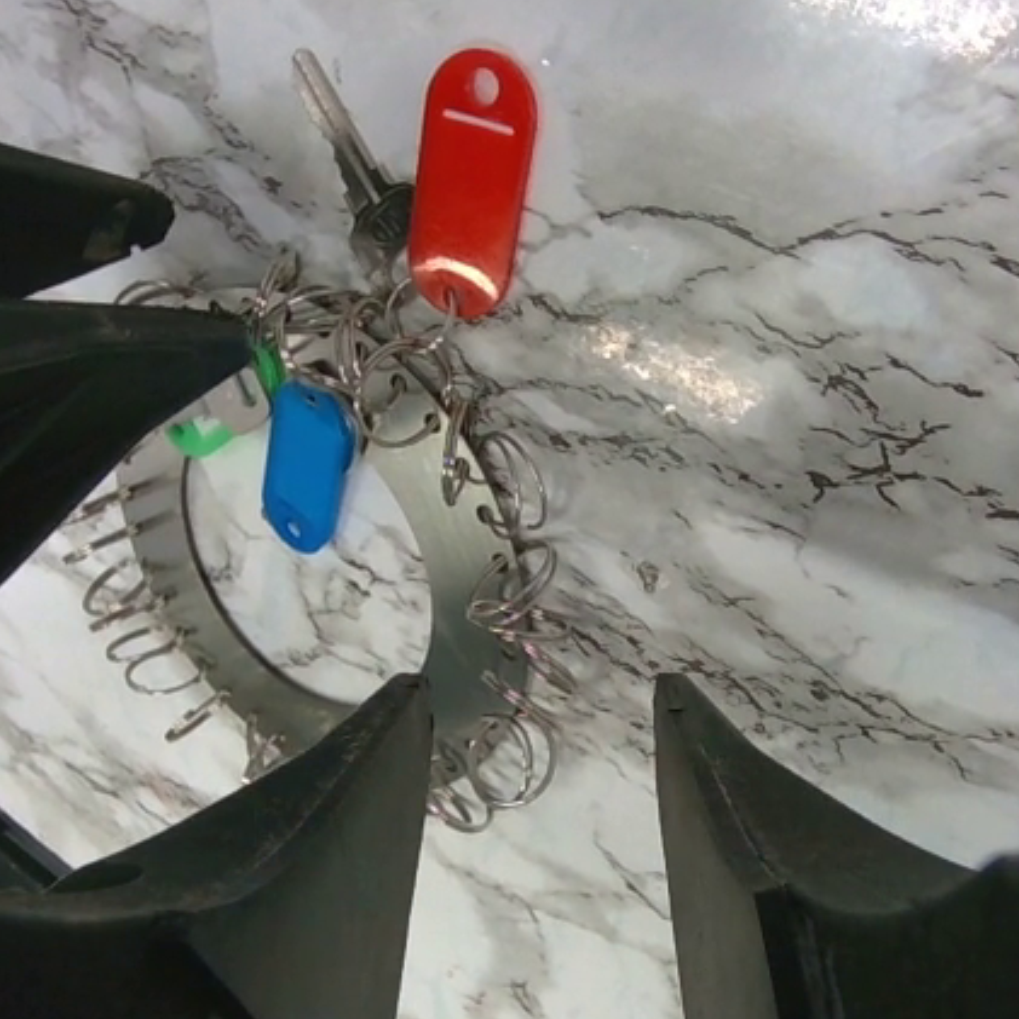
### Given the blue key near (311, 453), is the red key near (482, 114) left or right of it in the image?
right

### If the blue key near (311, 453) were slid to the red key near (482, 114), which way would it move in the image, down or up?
up

